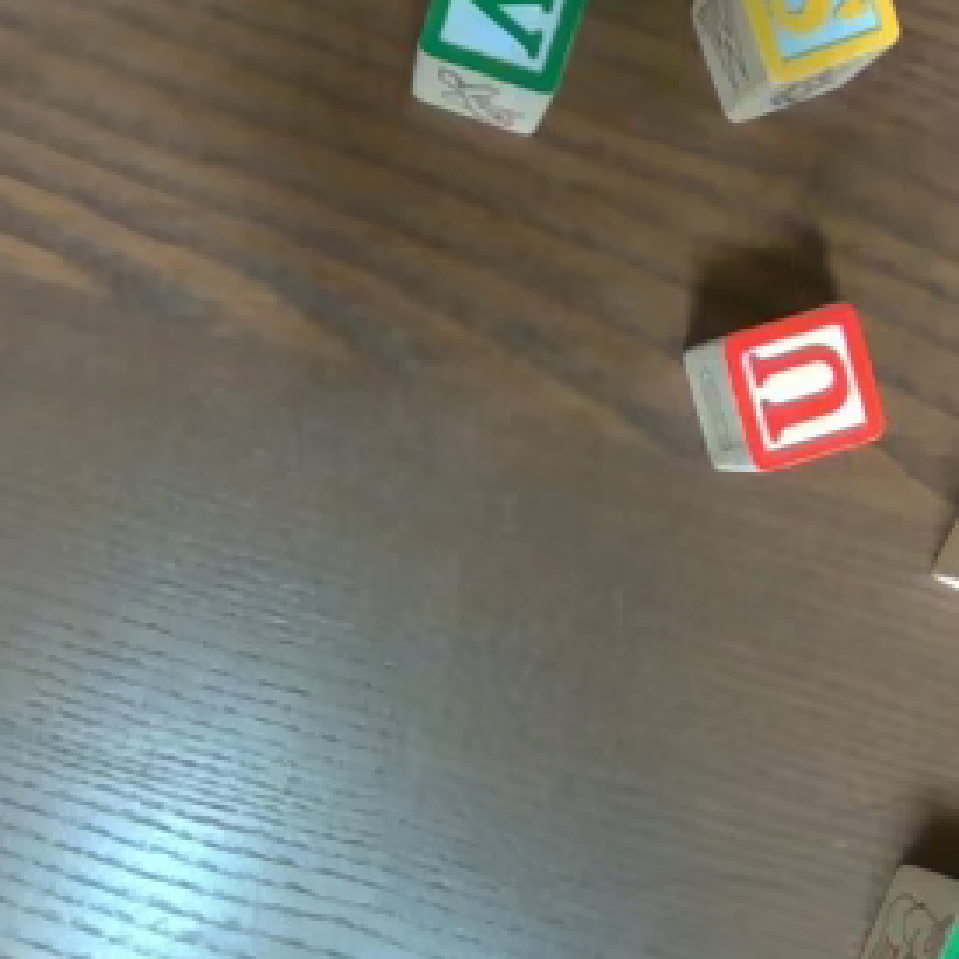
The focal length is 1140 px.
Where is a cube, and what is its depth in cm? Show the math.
Position in the image: (505, 22)
Edge pixels: (432, 3), (572, 50)
Size in the image = √((572 - 432)² + (50 - 3)²) = 148 px
Physical size ≈ 3.0 cm
Distance from the camera = focal length · physical size / size in the image = 1140 · 3.0 / 148 = 23.1 cm
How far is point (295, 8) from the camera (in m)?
0.261
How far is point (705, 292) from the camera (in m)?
0.269
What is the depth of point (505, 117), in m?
0.255
